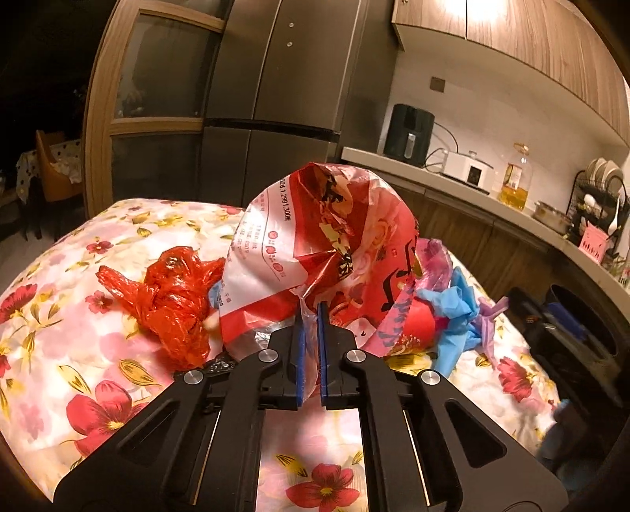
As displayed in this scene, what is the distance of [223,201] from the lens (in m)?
1.079

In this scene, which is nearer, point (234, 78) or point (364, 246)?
point (364, 246)

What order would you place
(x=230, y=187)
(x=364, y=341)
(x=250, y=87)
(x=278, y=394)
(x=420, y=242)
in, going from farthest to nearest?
(x=230, y=187) → (x=250, y=87) → (x=420, y=242) → (x=364, y=341) → (x=278, y=394)

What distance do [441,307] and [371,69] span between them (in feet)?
3.396

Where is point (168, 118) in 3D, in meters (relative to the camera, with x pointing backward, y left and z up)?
(-0.857, 0.680, 0.624)

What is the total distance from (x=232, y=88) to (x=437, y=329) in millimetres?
1138

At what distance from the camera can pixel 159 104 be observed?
2.685ft

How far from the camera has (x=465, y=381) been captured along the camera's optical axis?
0.560 feet

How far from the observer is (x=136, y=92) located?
664 millimetres

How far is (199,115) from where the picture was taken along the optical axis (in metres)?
1.035

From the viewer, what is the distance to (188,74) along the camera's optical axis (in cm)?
85.9

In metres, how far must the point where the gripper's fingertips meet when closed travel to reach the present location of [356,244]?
0.046

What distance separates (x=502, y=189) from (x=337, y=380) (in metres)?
1.330

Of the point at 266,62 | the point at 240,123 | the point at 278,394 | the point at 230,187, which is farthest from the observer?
the point at 230,187

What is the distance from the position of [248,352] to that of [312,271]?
57 millimetres

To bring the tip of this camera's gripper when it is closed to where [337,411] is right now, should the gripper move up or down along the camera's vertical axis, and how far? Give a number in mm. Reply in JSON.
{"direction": "down", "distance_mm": 79}

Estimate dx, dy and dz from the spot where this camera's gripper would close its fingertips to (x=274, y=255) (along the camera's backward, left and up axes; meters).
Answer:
(0.000, 0.020, 0.032)

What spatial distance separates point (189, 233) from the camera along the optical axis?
0.318 metres

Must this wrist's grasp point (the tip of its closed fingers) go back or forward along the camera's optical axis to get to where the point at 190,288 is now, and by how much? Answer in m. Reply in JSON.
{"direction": "forward", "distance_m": 0.024}

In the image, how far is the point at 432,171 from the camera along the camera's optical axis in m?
1.100

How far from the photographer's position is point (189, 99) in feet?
3.141

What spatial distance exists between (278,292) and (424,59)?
5.223 feet

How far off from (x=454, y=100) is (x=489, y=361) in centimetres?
140.9

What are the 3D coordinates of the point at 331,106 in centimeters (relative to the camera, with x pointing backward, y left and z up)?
(-70.8, -6.6, 49.1)

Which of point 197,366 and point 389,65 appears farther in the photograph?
point 389,65

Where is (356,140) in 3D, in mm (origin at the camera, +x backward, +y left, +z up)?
(-946, -189, 475)

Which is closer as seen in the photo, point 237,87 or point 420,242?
point 420,242
